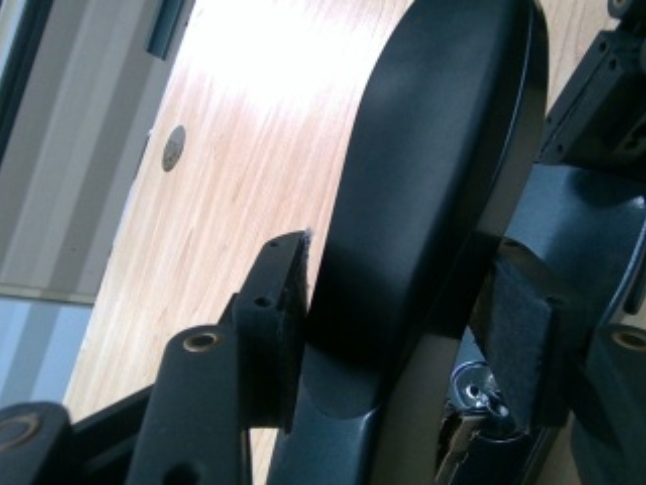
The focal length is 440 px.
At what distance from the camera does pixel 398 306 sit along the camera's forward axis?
6.9 cm

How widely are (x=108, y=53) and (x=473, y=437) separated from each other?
5.036 feet

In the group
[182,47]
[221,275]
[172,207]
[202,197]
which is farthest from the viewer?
[182,47]

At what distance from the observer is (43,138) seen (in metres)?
1.289

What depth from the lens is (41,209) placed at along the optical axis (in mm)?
1314

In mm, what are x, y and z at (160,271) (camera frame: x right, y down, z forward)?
(-149, 27, 410)

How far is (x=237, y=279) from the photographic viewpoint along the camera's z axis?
0.311 meters

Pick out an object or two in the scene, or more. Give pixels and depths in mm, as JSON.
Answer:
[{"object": "black stapler", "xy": [420, 190], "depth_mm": 69}]

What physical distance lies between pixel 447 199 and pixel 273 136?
10.38 inches

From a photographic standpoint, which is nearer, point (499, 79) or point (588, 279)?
point (499, 79)

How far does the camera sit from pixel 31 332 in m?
1.304

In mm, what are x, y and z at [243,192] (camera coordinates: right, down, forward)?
(-59, -37, 330)

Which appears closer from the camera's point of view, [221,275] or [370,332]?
[370,332]

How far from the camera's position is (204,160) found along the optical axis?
1.285 ft

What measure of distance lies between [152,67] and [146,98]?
98 millimetres

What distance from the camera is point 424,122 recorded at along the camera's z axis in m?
0.069

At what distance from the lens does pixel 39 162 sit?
4.244 ft

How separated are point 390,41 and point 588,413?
6.8 centimetres
